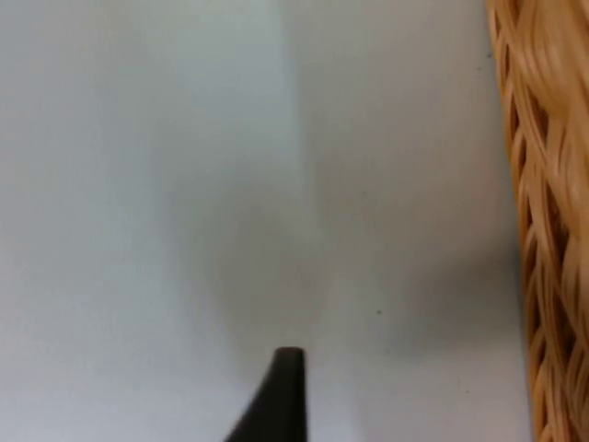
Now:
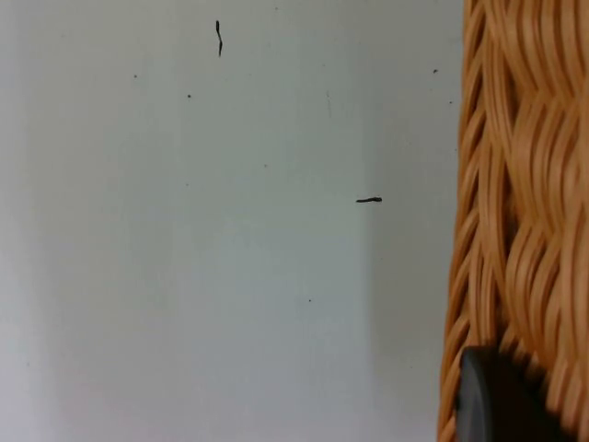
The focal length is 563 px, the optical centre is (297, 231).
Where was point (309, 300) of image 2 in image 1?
out of view
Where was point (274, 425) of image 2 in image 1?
out of view
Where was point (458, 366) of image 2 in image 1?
on the gripper
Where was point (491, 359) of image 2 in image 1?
on the gripper
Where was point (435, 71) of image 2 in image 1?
out of view
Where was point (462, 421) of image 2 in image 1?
on the gripper
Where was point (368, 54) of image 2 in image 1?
out of view
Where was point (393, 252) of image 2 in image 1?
out of view
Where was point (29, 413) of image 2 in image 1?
out of view
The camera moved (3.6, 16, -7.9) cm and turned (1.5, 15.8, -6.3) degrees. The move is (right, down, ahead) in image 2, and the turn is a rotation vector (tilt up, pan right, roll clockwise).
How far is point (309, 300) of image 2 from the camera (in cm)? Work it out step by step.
In image 1: out of view, so can't triangulate
Depth by eye ≈ 27.0 cm
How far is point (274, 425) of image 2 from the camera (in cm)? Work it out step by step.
In image 1: out of view, so can't triangulate
Depth by eye ≈ 27.0 cm
